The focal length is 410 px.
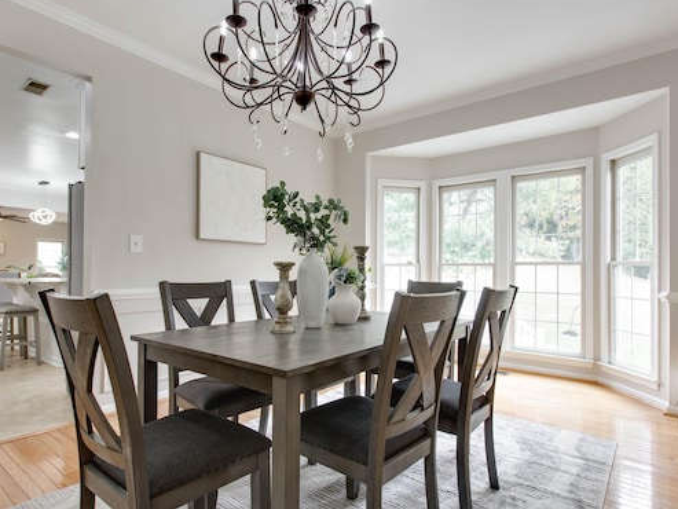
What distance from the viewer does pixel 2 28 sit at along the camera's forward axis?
2.42m

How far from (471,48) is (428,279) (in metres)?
2.52

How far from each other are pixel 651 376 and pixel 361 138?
357 centimetres

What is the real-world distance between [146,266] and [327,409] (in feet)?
6.88

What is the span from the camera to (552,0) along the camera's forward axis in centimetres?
251

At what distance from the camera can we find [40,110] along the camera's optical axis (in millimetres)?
4328

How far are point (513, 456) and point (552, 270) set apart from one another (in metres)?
2.34

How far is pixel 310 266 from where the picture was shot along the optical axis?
1.91 meters

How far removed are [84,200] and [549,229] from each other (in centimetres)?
406

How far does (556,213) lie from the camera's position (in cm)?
407

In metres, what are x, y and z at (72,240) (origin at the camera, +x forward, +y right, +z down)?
(3.38, -2.19, -0.12)

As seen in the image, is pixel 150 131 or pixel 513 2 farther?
pixel 150 131

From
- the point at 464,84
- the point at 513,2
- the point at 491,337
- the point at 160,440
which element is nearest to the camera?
the point at 160,440

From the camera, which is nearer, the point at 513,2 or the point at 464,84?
the point at 513,2

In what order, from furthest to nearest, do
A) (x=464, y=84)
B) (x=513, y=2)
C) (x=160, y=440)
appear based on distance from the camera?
(x=464, y=84)
(x=513, y=2)
(x=160, y=440)

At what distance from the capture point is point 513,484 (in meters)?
1.99

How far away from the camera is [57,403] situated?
10.3 feet

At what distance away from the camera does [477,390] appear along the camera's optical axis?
5.90ft

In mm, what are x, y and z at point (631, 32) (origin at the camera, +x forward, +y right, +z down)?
(2867, 2030, -1537)

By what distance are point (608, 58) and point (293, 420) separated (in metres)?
3.59

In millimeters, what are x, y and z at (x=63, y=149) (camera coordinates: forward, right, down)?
(5765, -3830, -1461)

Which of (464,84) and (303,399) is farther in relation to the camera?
(464,84)

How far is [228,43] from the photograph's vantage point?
2986 millimetres
